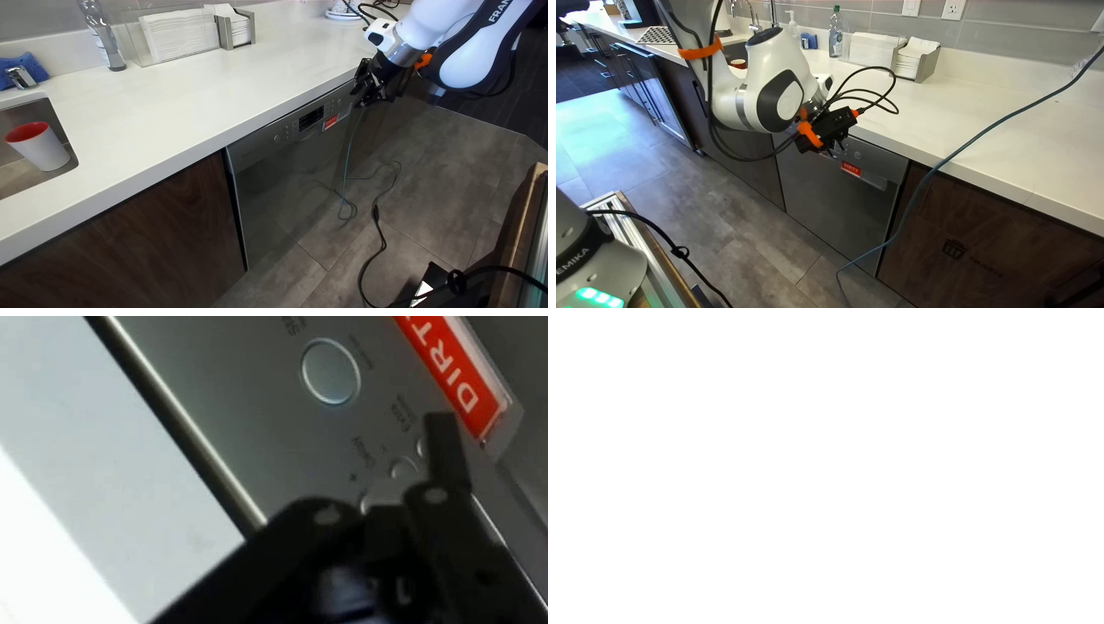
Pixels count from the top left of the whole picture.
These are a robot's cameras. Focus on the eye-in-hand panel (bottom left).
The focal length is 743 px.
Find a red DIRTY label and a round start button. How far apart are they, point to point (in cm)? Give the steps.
Red DIRTY label: at (438, 348), depth ≈ 29.4 cm
Round start button: at (329, 372), depth ≈ 23.4 cm
Gap across the image ≈ 4.0 cm
Depth gap = 29.4 - 23.4 = 6.0 cm
Total distance = √(gap across the image² + depth gap²) = √(4.0² + 6.0²) = 7.2 cm
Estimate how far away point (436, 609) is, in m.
0.098
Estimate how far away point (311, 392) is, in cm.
22.7
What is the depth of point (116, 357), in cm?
19.6
